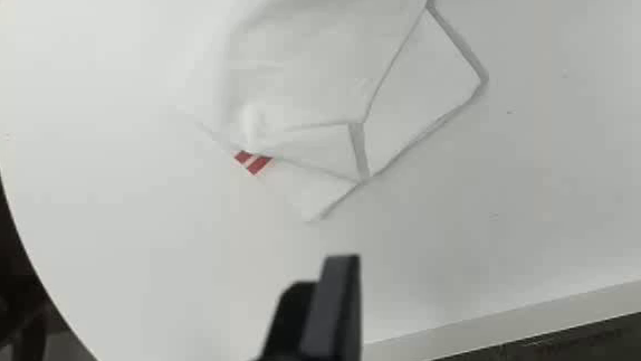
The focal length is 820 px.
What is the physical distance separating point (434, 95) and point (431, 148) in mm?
56

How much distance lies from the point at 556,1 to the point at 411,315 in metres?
0.367

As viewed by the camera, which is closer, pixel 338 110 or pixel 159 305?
pixel 338 110

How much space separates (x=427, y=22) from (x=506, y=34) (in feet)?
0.240

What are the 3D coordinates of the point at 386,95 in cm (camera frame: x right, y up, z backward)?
(6.3, 7.9, -76.2)

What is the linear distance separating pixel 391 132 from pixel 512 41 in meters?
0.141

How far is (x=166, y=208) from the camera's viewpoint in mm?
844

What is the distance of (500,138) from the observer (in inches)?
30.52

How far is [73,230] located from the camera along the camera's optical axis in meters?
0.866

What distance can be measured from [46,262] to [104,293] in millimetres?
65

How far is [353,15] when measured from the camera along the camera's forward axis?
0.731 metres

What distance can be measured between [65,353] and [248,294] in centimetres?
94.4

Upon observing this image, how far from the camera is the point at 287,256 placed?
0.858m

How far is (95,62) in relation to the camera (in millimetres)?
780

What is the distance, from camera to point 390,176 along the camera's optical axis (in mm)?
804

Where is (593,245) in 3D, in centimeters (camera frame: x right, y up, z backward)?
(28.3, -6.7, -82.0)

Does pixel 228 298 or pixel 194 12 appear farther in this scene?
pixel 228 298

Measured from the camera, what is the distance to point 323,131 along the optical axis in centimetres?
77.6

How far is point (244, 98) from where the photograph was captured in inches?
30.49

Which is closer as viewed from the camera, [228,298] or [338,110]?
[338,110]

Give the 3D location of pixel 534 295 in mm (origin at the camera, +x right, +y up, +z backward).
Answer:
(229, -123, -855)
